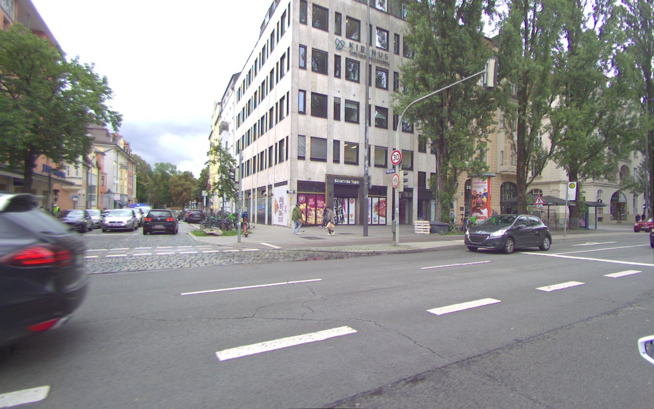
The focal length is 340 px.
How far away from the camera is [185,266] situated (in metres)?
8.69

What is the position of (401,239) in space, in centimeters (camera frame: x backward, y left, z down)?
(-1589, -341, 149)

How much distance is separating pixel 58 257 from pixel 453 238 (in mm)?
16040

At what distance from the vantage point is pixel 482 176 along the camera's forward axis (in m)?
20.3

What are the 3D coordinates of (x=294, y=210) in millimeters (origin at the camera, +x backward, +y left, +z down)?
(-19512, 2050, 184)

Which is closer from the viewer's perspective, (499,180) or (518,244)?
(518,244)

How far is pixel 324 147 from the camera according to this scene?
26.5m

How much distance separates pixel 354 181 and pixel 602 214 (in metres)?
42.3

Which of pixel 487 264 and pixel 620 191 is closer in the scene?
pixel 487 264

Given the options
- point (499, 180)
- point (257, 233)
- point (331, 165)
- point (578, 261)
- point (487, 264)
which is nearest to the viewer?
point (487, 264)

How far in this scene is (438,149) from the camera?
22.2m

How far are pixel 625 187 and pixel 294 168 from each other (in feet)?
184

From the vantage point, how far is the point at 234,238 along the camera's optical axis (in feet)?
50.6

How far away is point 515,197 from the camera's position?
2690 centimetres

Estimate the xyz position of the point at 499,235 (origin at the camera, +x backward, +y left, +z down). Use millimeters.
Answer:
(-12458, -6322, 1024)

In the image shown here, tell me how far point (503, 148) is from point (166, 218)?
34.7 m

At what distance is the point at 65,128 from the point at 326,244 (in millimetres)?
13920

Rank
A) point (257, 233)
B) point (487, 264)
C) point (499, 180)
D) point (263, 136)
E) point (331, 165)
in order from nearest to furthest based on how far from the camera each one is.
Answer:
1. point (487, 264)
2. point (257, 233)
3. point (331, 165)
4. point (263, 136)
5. point (499, 180)

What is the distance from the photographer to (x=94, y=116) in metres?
14.6

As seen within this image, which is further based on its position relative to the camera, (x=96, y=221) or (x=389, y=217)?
(x=389, y=217)

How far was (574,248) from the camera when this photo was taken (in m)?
13.6

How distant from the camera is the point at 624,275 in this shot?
308 inches

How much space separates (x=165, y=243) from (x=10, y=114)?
888 cm
